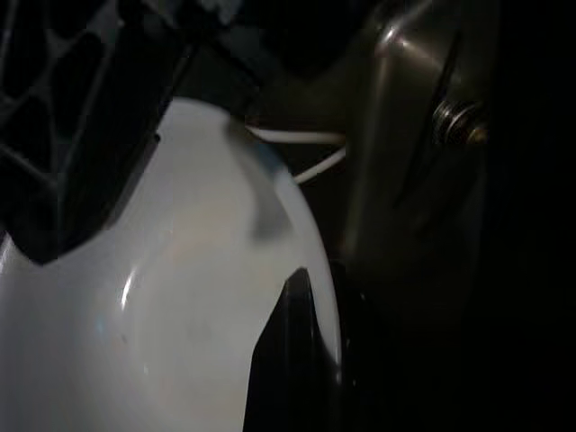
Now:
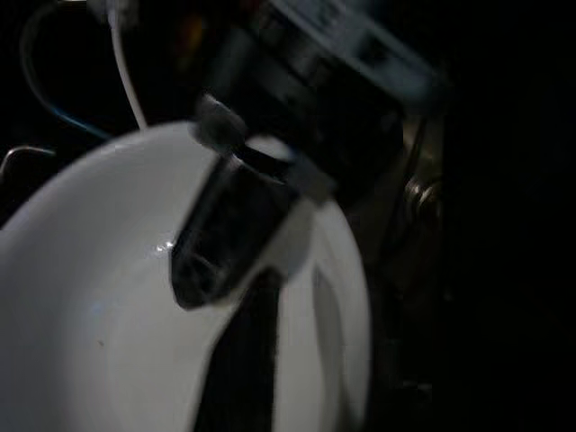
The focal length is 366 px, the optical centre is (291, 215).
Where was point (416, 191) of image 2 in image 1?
[445, 116]
